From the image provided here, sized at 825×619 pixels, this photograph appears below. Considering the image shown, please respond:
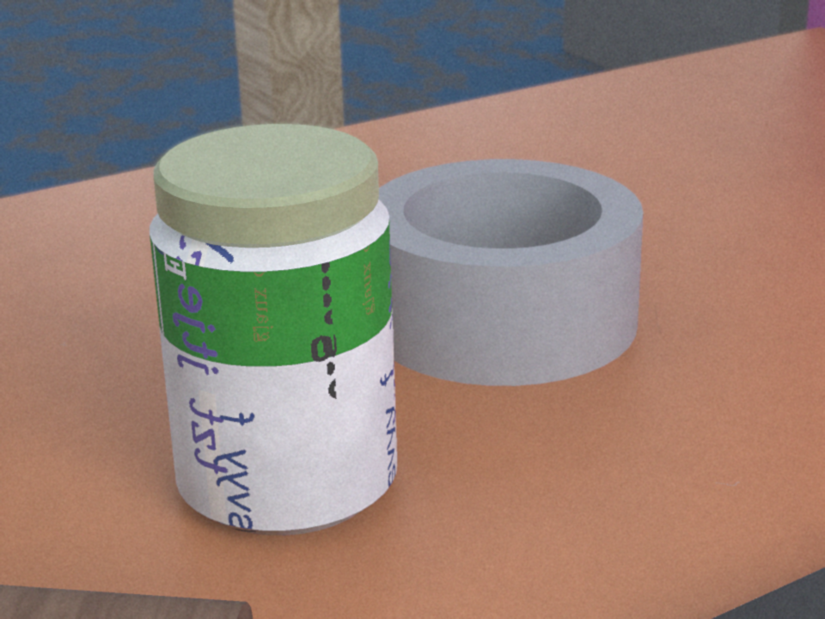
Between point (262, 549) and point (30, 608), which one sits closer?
point (30, 608)

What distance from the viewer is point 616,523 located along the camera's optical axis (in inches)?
18.69

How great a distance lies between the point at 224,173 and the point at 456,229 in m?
0.197

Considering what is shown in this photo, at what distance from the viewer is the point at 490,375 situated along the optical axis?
0.553 meters

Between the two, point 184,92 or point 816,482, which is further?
point 184,92

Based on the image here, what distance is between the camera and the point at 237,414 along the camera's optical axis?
0.448 meters

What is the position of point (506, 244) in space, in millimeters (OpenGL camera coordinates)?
(39, 27, -629)

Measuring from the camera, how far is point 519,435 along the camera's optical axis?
0.523 metres

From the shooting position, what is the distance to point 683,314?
1.982ft

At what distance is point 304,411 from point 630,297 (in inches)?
6.70

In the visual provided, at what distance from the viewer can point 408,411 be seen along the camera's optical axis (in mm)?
540

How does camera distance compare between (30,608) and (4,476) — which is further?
(4,476)

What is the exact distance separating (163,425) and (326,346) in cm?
11.6

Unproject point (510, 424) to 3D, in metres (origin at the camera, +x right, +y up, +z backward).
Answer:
(0.034, -0.040, -0.530)

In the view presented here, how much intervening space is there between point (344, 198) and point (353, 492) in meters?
0.096

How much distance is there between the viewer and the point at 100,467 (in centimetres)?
51.1

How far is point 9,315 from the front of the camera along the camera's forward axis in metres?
0.616
